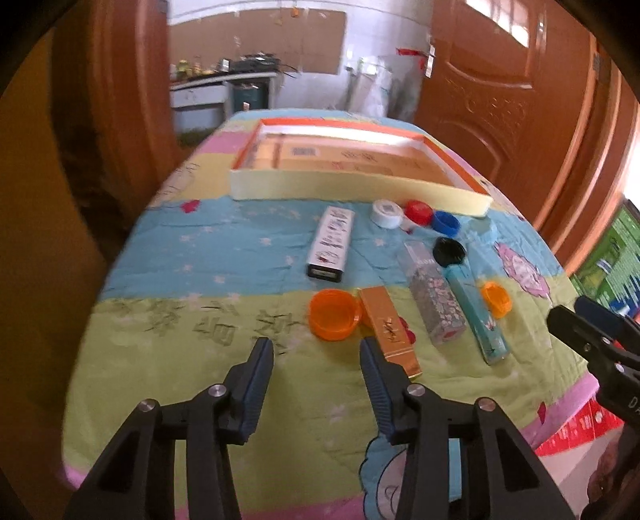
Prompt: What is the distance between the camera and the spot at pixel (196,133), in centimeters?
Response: 154.8 cm

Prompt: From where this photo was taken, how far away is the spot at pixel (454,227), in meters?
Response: 0.219 m

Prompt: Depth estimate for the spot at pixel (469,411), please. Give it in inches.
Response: 2.5 in

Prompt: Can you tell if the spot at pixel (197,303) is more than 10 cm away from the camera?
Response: yes

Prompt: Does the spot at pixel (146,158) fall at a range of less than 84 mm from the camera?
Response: no

